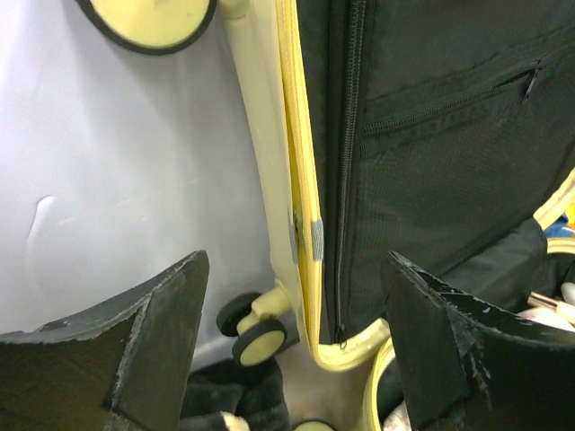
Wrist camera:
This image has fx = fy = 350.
**Let me check the distance from the spot at column 147, row 120 to the small black-rimmed yellow wheel at column 256, row 341. [centimeters] Answer in JSON.**
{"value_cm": 20.5}

**What's the distance from my viewpoint to the spot at column 258, row 330? [centimeters] Answer in JSON.**
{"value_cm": 30.7}

**What's the distance from my viewpoint to the small black-rimmed yellow wheel at column 256, row 341? [centimeters] Answer in JSON.**
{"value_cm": 30.8}

**What's the depth to the spot at column 483, row 236? [centimeters] Answer in JSON.**
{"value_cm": 37.3}

**Using depth, how far is the spot at column 258, row 330 from the spot at column 389, row 244? [centimeters] Answer in JSON.**
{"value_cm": 13.5}

**Please tell me the depth of the spot at column 389, row 244 as seen from the camera. [centimeters] Answer in JSON.**
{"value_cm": 27.8}

**Which is the more distant of the spot at column 513, row 303 and the spot at column 444, row 178? Answer in JSON.**
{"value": "spot at column 513, row 303"}

